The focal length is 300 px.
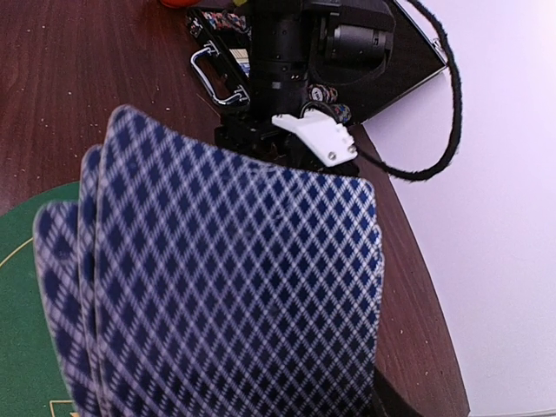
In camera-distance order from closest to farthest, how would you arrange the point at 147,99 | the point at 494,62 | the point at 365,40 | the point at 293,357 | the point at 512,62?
1. the point at 293,357
2. the point at 365,40
3. the point at 147,99
4. the point at 512,62
5. the point at 494,62

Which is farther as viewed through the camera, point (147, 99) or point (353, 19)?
point (147, 99)

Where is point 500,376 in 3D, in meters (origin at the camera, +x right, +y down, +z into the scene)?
(0.461, 0.359, 0.428)

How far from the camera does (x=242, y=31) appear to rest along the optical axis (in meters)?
0.441

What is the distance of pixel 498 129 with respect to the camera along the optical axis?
1.338 ft

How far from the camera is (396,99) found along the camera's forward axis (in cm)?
48.4

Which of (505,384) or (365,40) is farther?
(505,384)

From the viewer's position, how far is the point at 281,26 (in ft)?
0.721

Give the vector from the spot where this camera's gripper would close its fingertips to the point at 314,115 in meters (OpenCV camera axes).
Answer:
(0.031, -0.145, 0.189)

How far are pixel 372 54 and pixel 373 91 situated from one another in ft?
0.928

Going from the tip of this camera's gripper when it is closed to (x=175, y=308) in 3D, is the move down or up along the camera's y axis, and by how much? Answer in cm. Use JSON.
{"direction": "up", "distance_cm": 3.4}

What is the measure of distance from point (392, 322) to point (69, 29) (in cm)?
64.7

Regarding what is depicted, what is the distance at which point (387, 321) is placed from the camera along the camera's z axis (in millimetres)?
413

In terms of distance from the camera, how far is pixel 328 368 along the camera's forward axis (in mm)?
62

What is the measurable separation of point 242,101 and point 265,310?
363 millimetres

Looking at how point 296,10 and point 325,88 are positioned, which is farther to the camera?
point 325,88

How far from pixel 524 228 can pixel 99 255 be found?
1.894 ft

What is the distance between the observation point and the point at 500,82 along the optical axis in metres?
0.384

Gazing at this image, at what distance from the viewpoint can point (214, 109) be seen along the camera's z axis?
1.236 ft

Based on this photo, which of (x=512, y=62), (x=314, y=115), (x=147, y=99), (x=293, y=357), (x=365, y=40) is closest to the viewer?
(x=293, y=357)

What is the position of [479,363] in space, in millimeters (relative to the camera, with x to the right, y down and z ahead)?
(420, 333, 465)

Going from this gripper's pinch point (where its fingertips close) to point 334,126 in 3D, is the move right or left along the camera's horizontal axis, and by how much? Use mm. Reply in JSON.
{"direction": "right", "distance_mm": 49}

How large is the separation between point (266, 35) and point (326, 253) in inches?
8.98

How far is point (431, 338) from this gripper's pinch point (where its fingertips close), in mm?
506

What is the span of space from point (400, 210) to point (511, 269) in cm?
25.3

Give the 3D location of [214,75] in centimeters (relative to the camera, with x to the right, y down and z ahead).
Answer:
(-10.1, -19.5, 40.2)

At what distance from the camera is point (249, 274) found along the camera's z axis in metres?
0.060
